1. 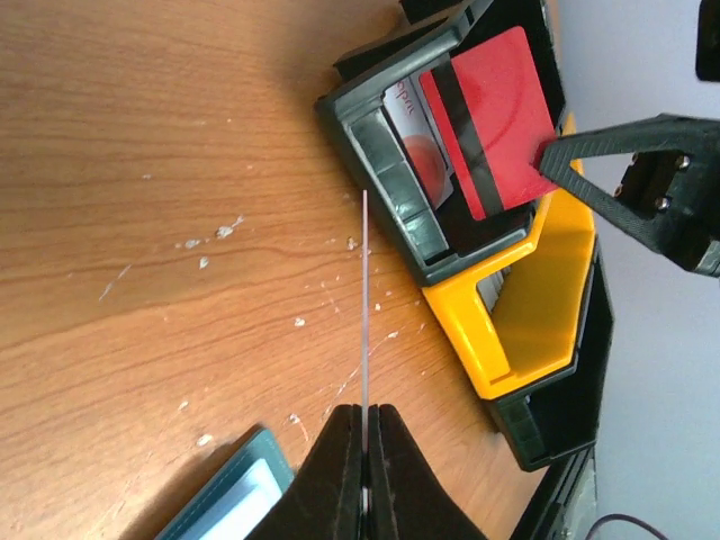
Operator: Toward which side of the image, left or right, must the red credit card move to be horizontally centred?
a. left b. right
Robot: a
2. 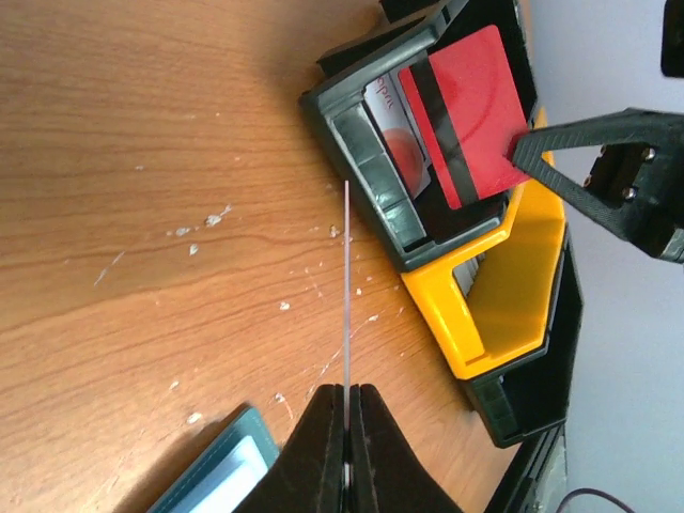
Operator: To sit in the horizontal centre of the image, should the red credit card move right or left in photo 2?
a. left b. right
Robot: a
